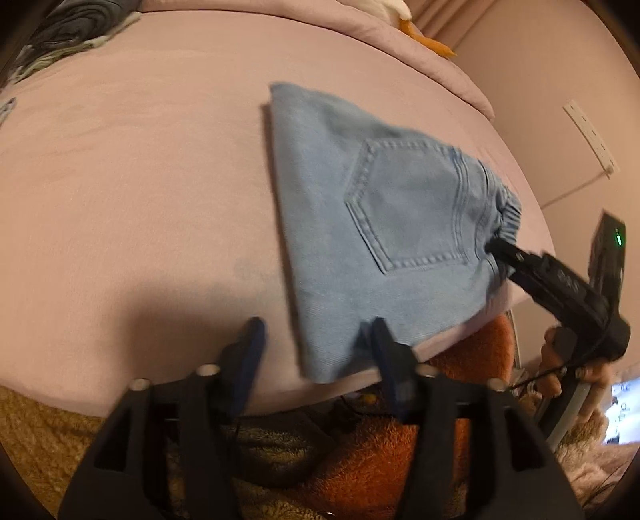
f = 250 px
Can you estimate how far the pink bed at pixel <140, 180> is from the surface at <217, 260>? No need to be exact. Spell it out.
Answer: three inches
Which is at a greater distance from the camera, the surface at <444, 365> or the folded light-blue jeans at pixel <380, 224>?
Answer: the surface at <444, 365>
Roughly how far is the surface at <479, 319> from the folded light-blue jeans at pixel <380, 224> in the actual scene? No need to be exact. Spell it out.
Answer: six inches
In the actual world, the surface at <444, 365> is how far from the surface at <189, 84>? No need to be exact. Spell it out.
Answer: sixteen inches
